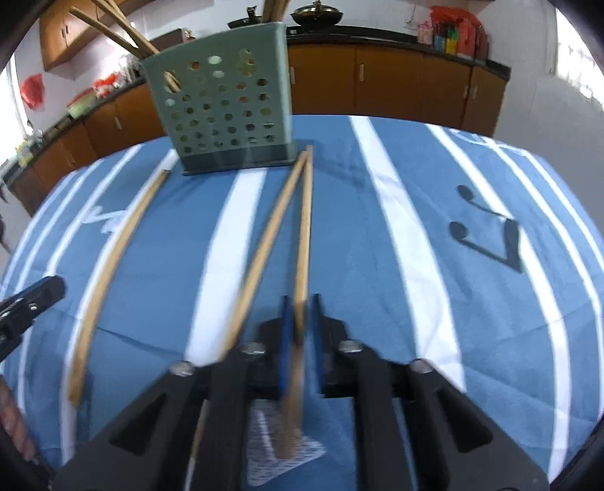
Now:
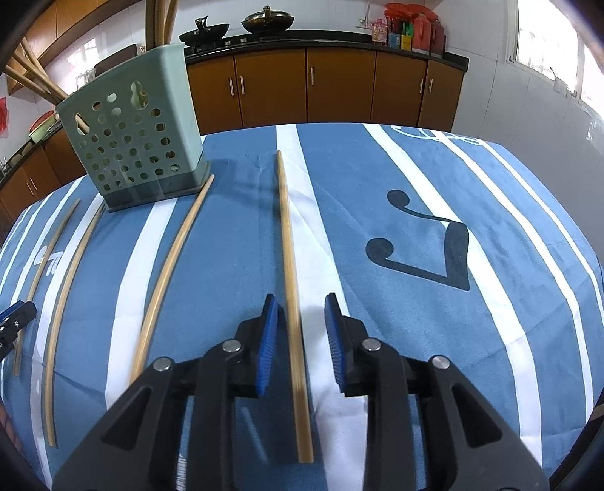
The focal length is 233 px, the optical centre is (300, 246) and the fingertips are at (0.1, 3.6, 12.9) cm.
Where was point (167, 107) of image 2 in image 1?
[274, 79]
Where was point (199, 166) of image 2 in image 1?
[291, 141]
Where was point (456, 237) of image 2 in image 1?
[511, 230]
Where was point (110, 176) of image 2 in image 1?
[195, 138]
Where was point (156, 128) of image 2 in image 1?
[258, 98]
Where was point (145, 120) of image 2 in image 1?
[249, 88]
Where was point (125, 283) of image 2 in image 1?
[220, 240]
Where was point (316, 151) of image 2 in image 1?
[392, 142]
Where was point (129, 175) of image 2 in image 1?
[217, 140]
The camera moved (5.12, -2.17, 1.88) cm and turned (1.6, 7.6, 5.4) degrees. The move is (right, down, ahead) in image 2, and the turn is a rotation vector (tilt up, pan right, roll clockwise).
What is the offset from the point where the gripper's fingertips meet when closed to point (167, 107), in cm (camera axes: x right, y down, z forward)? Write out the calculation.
In image 1: (274, 79)
Lens distortion: too large to triangulate
Depth: about 13.8 cm
Right of the camera: about -10.7 cm
Down from the camera: about -11.1 cm
From the fingertips = (right, down, depth) - fingertips = (-10.7, -11.1, 13.8) - (0.1, 3.6, 12.9) = (-10.8, -14.7, 0.9) cm
Would closing now pinch that exact spot? no
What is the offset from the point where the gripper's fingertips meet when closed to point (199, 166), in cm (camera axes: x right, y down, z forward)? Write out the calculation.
In image 1: (291, 141)
Lens distortion: too large to triangulate
Depth: about 20.6 cm
Right of the camera: about -10.0 cm
Down from the camera: about -7.9 cm
From the fingertips = (right, down, depth) - fingertips = (-10.0, -7.9, 20.6) - (0.1, 3.6, 12.9) = (-10.1, -11.5, 7.7) cm
Would closing now pinch that exact spot? no
